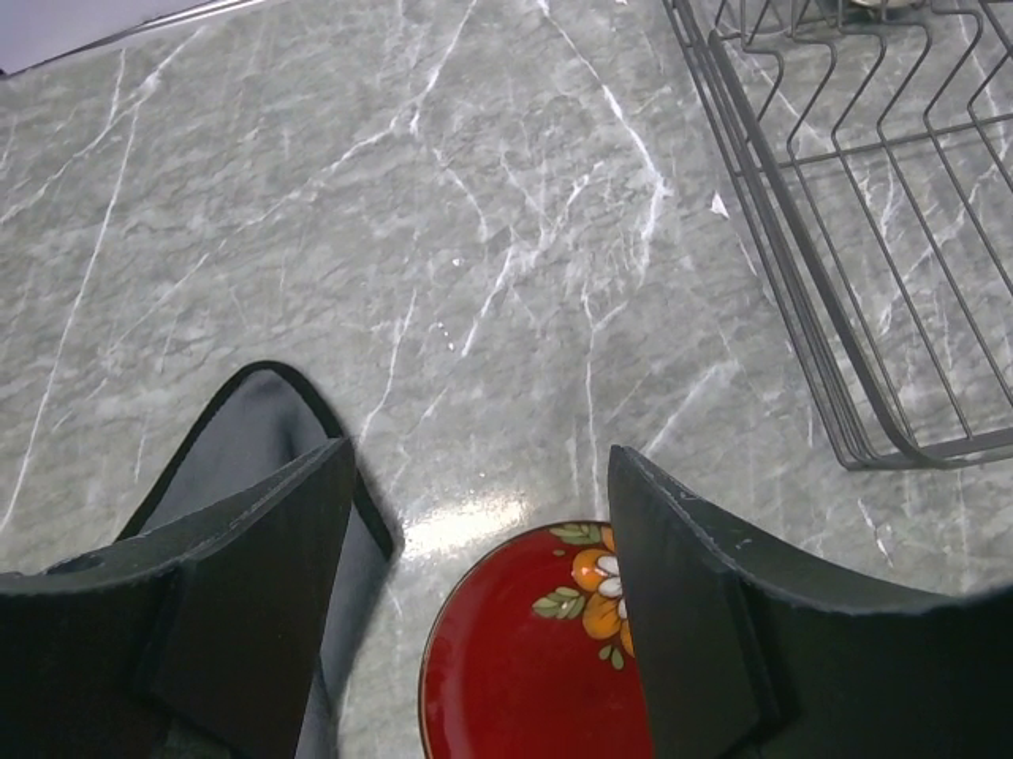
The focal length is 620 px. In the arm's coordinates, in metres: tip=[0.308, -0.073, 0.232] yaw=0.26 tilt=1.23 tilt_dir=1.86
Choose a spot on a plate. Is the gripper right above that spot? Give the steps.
Plate: at (529, 663)
Going straight down, the gripper lands at: (514, 536)
Gap right in the picture ≈ 0.008 m
Gap up in the picture ≈ -0.061 m
Picture right, in the arm's axes = (cos(yaw), sin(yaw)) = (cos(0.26), sin(0.26)) = (0.966, 0.257)
Picture up, in the arm's axes = (-sin(yaw), cos(yaw)) = (-0.257, 0.966)
Move = gap right * picture right + gap up * picture up = 0.008 * (0.966, 0.257) + (-0.061) * (-0.257, 0.966) = (0.023, -0.057) m
New position = tip + move = (0.308, -0.073) + (0.023, -0.057) = (0.331, -0.130) m
Length of the move = sqrt(0.023^2 + (-0.057)^2) = 0.061 m
Lined up (within 0.02 m)? 0.061 >= 0.02, so no
